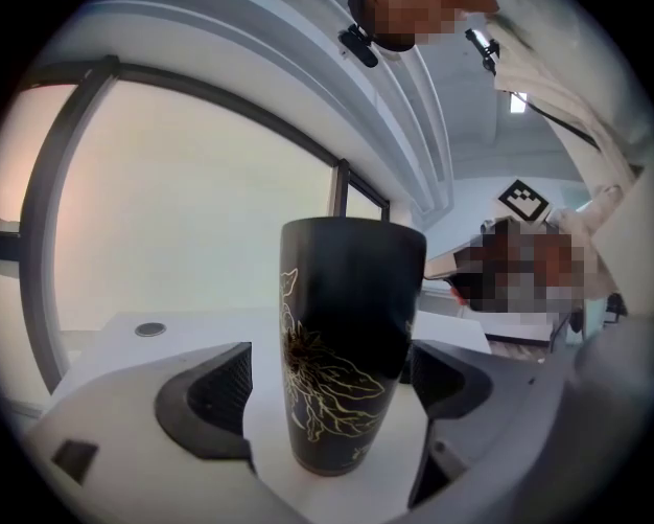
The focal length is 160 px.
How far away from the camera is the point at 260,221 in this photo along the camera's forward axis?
851mm

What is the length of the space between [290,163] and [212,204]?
589 mm

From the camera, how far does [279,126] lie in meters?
0.815

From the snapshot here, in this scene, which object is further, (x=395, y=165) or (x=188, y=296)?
(x=395, y=165)

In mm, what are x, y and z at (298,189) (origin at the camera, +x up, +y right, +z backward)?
(500, -200, -1029)

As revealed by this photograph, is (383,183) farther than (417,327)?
Yes

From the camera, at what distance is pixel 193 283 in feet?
2.018

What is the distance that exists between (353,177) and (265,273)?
115.0 cm

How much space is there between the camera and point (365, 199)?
5.211ft

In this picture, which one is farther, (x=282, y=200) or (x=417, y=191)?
(x=417, y=191)

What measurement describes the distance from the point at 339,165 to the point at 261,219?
83.1 cm

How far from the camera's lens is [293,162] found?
98.3cm

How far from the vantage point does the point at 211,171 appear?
25.03 inches

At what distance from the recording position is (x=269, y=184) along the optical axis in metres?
0.873

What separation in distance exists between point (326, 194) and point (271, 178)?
48.3 cm

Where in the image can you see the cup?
[345,350]

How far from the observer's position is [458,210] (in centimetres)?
213.0

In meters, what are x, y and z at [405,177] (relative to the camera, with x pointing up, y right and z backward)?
(1.016, 0.934, -1.630)
